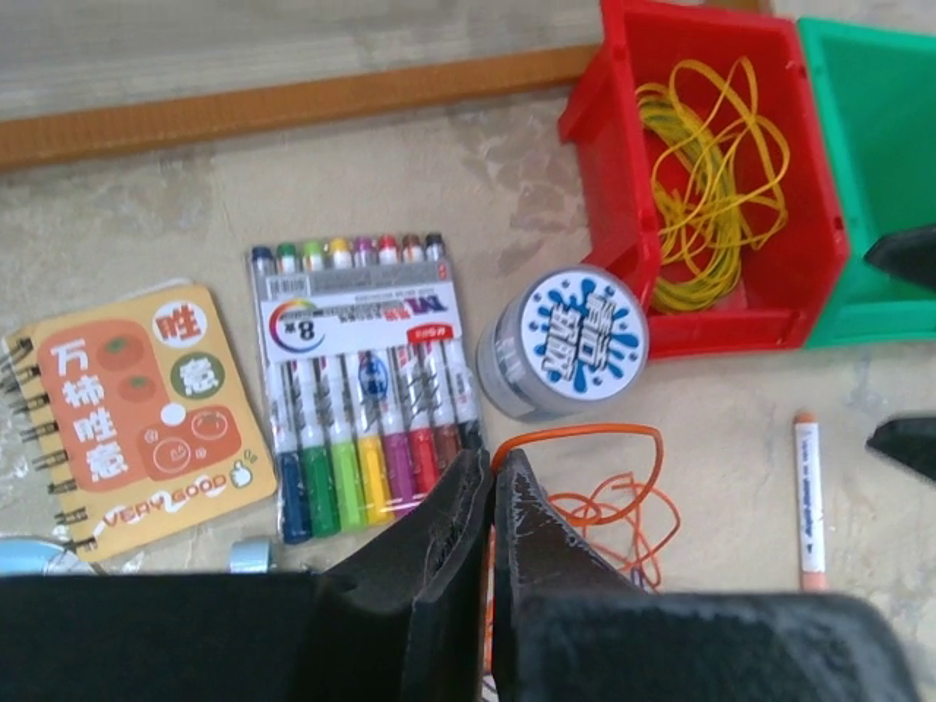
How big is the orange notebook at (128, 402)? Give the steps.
Physical size ≈ 10.3 cm
Edges: (94, 309), (176, 532)
Apparent size = √((176 − 94)² + (532 − 309)²) = 238 px
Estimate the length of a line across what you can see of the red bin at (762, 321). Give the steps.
Physical size ≈ 12.8 cm
Edges: (586, 196), (824, 149)
Apparent size = √((824 − 586)² + (196 − 149)²) = 243 px
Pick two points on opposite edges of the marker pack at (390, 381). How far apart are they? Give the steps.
Physical size ≈ 9.5 cm
Edges: (267, 395), (470, 372)
Apparent size = √((470 − 267)² + (395 − 372)²) = 204 px
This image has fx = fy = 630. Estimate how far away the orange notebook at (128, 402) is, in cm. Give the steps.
Depth = focal length × physical size / apparent size = 630 × 10.3 / 238 = 27.3 cm
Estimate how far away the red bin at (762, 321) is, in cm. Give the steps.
Depth = focal length × physical size / apparent size = 630 × 12.8 / 243 = 33.2 cm
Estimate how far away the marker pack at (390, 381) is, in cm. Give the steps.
Depth = focal length × physical size / apparent size = 630 × 9.5 / 204 = 29.3 cm
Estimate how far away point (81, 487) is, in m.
0.256
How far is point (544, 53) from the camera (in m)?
0.356
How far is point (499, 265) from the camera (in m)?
0.347
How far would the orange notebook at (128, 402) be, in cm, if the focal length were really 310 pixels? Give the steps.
Depth = focal length × physical size / apparent size = 310 × 10.3 / 238 = 13.4 cm
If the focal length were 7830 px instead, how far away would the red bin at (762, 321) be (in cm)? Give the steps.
Depth = focal length × physical size / apparent size = 7830 × 12.8 / 243 = 412.4 cm
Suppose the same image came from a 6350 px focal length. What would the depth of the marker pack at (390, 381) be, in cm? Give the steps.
Depth = focal length × physical size / apparent size = 6350 × 9.5 / 204 = 295.7 cm
